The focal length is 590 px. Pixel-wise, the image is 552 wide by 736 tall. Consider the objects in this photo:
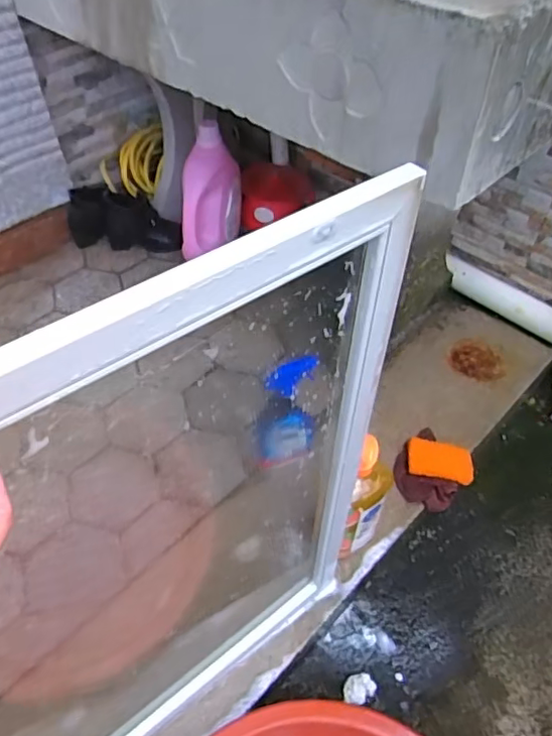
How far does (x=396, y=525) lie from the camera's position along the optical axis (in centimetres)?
112.5

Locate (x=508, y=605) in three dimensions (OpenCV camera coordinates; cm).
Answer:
(45.0, 46.0, 113.8)

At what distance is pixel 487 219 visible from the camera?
4.852 feet

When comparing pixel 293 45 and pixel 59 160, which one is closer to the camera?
pixel 293 45

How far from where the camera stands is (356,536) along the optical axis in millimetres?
1011

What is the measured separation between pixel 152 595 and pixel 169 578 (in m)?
0.04

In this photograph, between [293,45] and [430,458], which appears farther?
[430,458]

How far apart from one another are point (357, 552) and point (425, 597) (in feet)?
0.60

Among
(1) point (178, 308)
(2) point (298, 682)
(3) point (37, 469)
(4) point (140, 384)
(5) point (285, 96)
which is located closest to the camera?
(1) point (178, 308)

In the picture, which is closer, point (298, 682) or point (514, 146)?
point (514, 146)

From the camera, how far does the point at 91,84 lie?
1.56 meters

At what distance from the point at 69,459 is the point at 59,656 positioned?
36.9 centimetres

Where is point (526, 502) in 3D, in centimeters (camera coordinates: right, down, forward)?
(54.9, 29.5, 128.7)

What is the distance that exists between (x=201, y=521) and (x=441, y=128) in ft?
2.57

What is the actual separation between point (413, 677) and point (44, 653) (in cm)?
63.6

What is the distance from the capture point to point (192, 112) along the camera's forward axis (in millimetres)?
1417

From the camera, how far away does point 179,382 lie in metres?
1.33

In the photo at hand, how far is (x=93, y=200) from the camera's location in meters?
1.60

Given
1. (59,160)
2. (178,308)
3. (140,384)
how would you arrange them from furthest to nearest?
1. (59,160)
2. (140,384)
3. (178,308)

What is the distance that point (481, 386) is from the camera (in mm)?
1366

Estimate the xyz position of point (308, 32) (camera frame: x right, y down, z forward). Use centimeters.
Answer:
(4.5, -45.6, 79.9)

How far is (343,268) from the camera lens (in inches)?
18.87

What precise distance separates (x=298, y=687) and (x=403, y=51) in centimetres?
100.4
